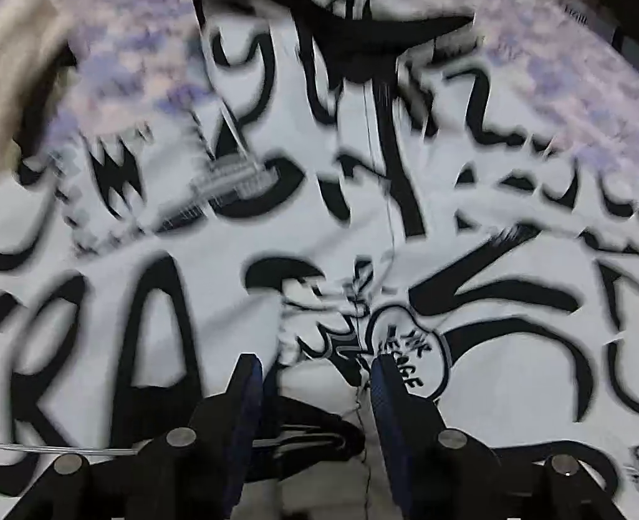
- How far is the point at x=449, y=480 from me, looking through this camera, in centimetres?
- The distance from the camera to the point at x=449, y=480 is 6.6 cm.
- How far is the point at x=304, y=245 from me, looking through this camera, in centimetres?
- The distance from the camera to the point at x=304, y=245 is 17.7 cm.
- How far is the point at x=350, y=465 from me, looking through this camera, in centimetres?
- The distance from the camera to the point at x=350, y=465 is 12.1 cm.
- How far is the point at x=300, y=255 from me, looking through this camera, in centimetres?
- The distance from the camera to the point at x=300, y=255 is 17.4 cm.
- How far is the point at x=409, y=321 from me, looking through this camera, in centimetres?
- The distance from the camera to the point at x=409, y=321 is 15.9 cm.
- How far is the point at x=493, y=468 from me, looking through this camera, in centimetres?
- The distance from the camera to the point at x=493, y=468 is 6.5 cm.
